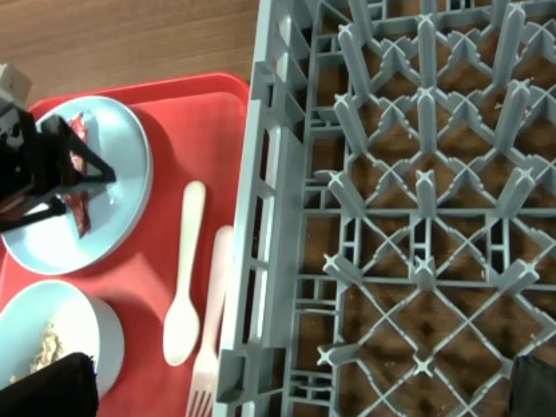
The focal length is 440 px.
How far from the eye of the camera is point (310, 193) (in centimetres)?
35.3

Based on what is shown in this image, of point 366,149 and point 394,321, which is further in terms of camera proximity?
point 366,149

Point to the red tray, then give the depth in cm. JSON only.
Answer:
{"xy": [199, 118], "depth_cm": 42.5}

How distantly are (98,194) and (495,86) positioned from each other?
37.0 centimetres

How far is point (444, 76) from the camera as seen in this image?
34.4 cm

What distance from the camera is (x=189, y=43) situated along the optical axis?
46.0 cm

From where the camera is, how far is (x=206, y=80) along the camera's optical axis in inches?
16.58

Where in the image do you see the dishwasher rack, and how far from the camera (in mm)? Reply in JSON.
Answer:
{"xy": [481, 178], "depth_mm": 314}

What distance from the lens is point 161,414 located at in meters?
0.355

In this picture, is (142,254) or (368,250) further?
(142,254)

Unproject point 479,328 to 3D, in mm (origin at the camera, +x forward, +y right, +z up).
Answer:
(289, 139, -83)

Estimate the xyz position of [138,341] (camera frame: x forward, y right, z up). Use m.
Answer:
(0.382, -0.121, -0.116)

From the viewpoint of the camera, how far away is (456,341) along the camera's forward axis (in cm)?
29.3

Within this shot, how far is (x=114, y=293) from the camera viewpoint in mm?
405

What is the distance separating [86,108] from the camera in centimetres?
45.7

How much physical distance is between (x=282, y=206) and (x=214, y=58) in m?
0.206

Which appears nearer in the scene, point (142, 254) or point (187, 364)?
point (187, 364)

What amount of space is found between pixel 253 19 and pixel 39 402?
0.426 m

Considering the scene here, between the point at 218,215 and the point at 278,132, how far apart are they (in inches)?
4.14
